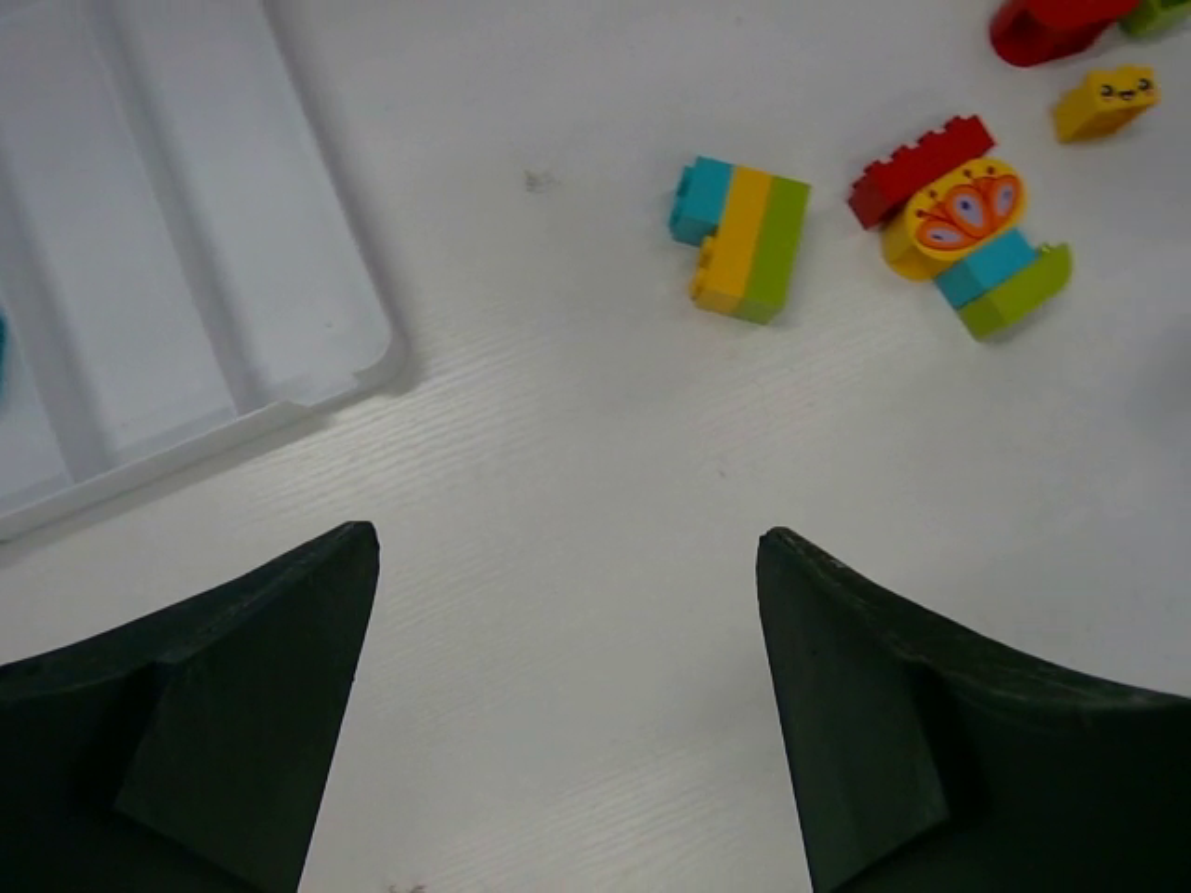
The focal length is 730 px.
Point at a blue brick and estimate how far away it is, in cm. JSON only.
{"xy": [700, 196], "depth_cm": 34.5}
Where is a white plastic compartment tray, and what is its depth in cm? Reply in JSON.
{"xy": [192, 302], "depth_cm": 36.4}
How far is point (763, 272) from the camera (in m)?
0.341
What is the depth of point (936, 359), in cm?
37.0
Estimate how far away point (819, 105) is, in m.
0.382
